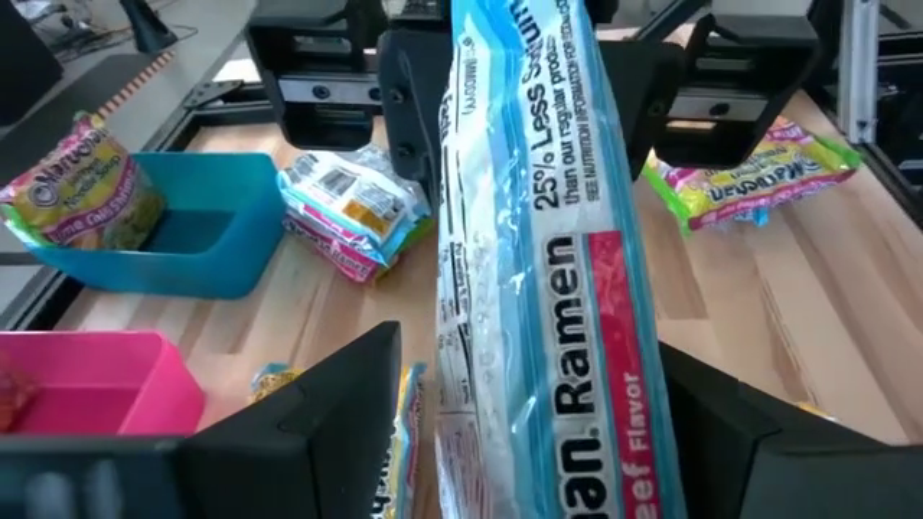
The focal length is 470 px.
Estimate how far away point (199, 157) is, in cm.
43.9
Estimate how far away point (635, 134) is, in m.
0.16
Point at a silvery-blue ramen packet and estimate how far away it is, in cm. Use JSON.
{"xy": [555, 446], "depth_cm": 6.6}
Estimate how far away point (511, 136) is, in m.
0.08
